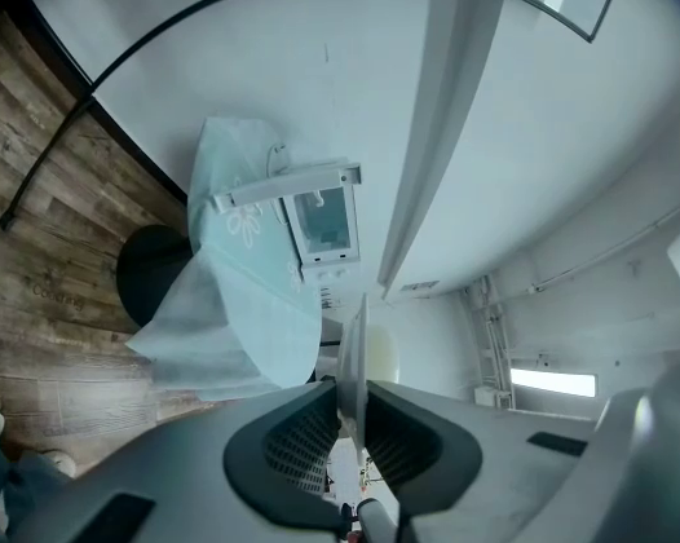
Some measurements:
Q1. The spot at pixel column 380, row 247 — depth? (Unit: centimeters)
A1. Maybe 192.8 centimeters.

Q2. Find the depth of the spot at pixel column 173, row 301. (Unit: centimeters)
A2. That's 30.2 centimeters.

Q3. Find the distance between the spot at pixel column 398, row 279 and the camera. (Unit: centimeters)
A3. I'd say 246.5 centimeters.

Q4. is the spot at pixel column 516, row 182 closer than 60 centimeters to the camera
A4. nope

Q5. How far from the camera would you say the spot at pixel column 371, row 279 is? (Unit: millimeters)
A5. 2825 millimeters, roughly.

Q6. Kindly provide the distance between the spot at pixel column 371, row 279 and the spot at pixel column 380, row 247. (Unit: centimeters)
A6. Just about 97.0 centimeters.

